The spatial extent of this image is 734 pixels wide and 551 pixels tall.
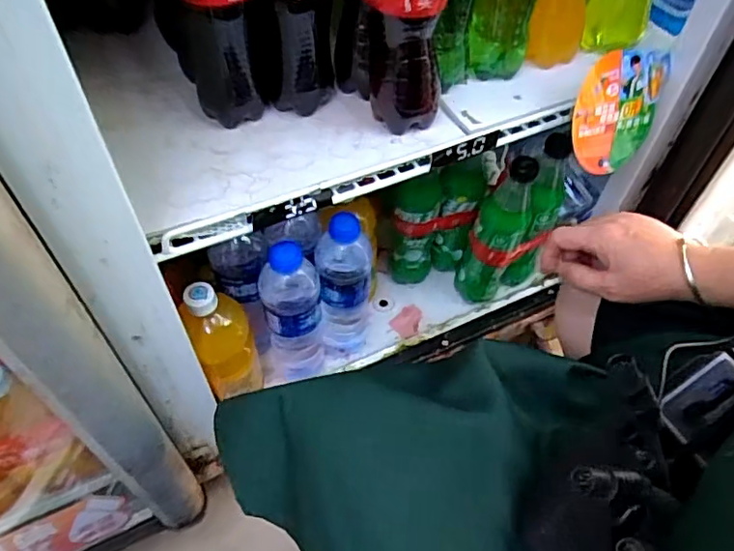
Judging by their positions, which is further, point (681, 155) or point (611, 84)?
point (681, 155)

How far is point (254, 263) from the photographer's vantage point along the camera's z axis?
60.8 cm

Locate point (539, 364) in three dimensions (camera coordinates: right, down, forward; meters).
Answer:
(0.145, 0.075, 0.475)

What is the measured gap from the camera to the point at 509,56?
556mm

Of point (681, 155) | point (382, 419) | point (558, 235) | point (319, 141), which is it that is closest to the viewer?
point (382, 419)

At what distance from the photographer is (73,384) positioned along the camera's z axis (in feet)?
1.215

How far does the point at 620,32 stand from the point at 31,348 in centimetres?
59.3

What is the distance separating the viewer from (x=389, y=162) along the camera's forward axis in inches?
18.79

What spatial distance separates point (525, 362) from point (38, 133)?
387mm

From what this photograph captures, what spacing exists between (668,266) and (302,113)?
1.123 feet

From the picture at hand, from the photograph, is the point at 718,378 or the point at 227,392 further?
the point at 227,392

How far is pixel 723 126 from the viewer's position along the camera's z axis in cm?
52.6

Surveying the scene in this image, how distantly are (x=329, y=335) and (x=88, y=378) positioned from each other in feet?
1.289

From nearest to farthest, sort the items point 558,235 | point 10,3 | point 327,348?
point 10,3 → point 558,235 → point 327,348

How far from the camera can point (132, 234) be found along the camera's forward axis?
37.2cm

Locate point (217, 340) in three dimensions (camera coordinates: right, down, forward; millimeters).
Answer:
(-153, 67, 577)

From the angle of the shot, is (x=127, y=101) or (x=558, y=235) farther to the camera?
(x=127, y=101)

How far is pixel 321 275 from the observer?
0.592 metres

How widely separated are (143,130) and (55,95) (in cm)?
24.2

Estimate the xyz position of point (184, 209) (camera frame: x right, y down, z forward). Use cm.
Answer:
(-14.5, -5.3, 44.9)

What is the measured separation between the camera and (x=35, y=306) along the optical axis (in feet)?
1.027

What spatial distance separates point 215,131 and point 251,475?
0.319m

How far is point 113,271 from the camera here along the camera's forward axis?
381 millimetres
